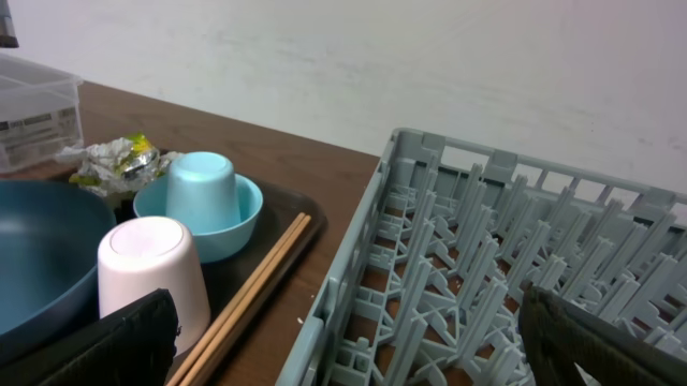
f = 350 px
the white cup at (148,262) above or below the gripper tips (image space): above
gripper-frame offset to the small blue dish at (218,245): left 11.3 cm, then down 10.6 cm, then forward 19.7 cm
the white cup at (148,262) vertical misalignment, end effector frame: down 5.6 cm
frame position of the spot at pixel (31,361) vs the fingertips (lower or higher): lower
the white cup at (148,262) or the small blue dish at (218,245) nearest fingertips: white cup
